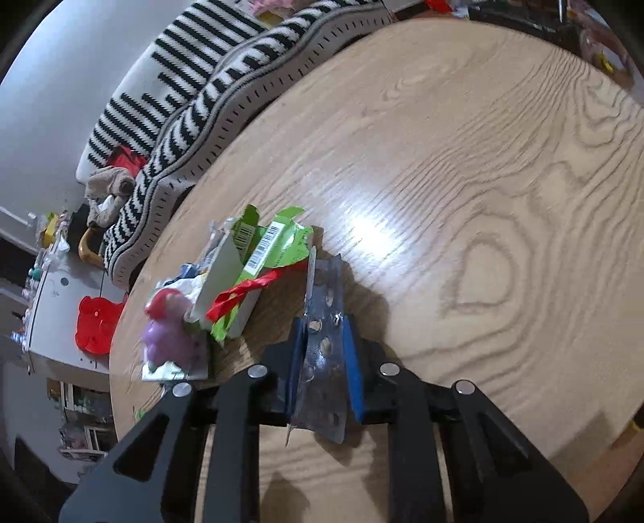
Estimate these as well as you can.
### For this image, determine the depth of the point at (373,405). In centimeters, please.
6.6 cm.

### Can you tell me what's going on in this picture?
A black gripper with blue-edged fingers is at a clear and silvery plastic package on a round wooden table, next to a small pile of items including a green wrapper and a purple figure.

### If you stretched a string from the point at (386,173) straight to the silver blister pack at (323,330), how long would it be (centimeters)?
12.6 cm.

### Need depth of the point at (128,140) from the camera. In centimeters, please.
89.3 cm.

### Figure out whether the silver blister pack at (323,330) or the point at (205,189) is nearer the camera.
The silver blister pack at (323,330).

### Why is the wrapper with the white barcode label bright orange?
It's actually green, not orange.

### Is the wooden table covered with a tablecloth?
No, its wood grain is bare.

